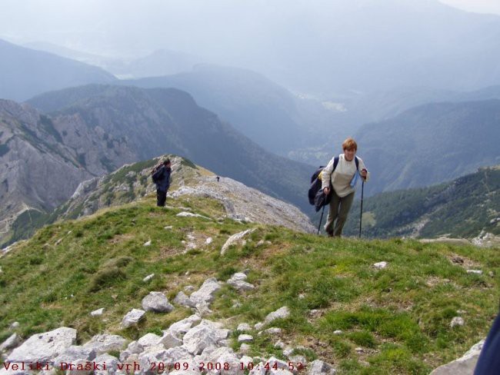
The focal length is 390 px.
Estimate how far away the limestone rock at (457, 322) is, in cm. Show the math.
Opposite edges: (450, 321), (464, 321)
Real size ≈ 32.4 cm
Size in pixels = 464 − 450 = 14 px
Depth = focal length × real size / size in pixels = 390 × 32.4 / 14 = 902.6 cm
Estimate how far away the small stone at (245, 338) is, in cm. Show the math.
Opposite edges: (237, 338), (253, 338)
Real size ≈ 37.4 cm
Size in pixels = 253 − 237 = 16 px
Depth = focal length × real size / size in pixels = 390 × 37.4 / 16 = 911.6 cm
